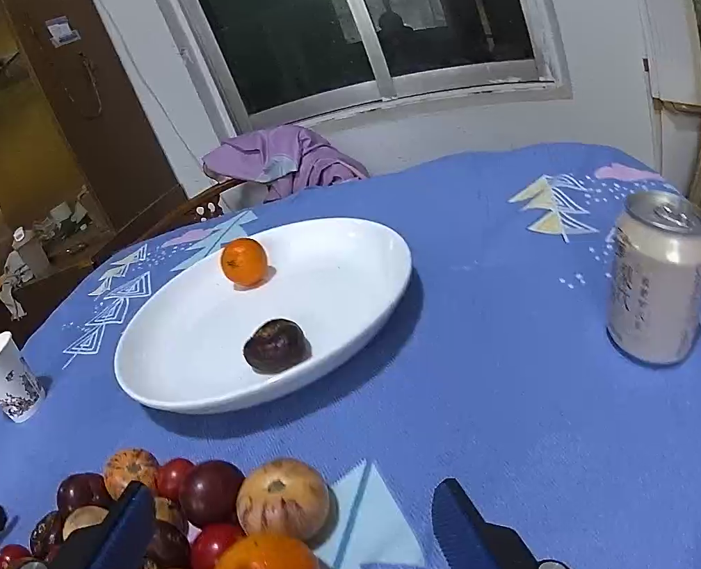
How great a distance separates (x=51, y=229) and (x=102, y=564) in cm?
187.9

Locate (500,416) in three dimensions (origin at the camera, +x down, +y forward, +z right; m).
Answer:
(0.070, 0.221, 0.085)

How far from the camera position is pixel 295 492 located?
176 millimetres

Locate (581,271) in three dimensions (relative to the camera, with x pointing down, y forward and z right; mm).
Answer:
(-18, 310, 186)

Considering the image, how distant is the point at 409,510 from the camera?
0.606 feet

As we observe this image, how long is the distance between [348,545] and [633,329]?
20.1 cm

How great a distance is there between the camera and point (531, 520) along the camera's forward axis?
6.43 inches

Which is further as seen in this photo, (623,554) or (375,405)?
(375,405)

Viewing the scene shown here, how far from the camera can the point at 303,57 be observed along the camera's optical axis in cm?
135.9

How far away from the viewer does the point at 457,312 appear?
0.307 meters

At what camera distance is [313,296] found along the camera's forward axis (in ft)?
1.204

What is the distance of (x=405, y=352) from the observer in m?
0.284

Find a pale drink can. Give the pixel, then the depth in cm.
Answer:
(656, 278), 18.8 cm

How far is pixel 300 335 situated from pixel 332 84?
134.2 centimetres

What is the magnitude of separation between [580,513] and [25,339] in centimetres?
174.0

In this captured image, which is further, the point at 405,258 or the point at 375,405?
the point at 405,258

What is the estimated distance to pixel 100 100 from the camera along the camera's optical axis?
1131mm

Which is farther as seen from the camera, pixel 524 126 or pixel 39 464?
pixel 524 126
